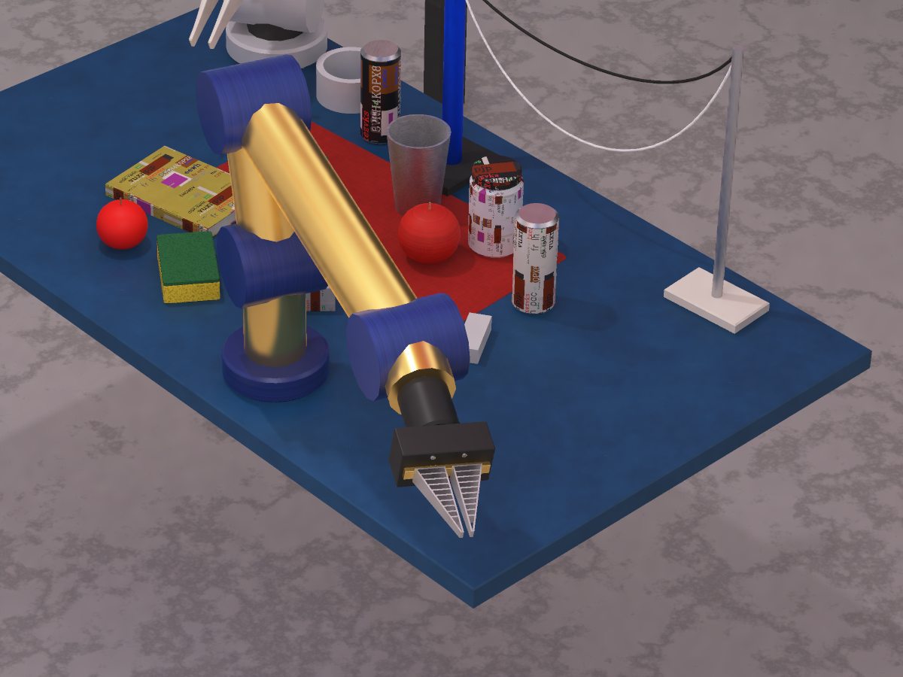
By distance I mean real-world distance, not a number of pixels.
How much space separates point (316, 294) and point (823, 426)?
129.0cm

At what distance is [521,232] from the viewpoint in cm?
360.9

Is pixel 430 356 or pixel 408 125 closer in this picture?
pixel 430 356

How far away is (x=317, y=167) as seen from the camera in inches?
131.02

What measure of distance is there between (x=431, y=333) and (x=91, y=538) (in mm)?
1364

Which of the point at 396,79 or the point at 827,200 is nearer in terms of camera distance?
the point at 396,79

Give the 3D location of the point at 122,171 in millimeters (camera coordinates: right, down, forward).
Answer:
(-429, -218, 3919)

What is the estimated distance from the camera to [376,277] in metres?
3.25

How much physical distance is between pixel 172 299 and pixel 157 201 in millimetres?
205

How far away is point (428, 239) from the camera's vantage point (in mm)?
3712

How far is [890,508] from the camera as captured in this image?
14.866ft

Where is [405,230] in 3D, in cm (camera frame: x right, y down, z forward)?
(-5.7, -13.4, 372.5)

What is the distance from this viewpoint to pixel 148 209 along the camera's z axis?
12.575 feet

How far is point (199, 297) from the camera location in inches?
144.82

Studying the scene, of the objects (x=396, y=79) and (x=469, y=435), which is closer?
(x=469, y=435)

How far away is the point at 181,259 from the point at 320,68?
1.527 feet

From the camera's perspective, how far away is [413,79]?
5519 millimetres
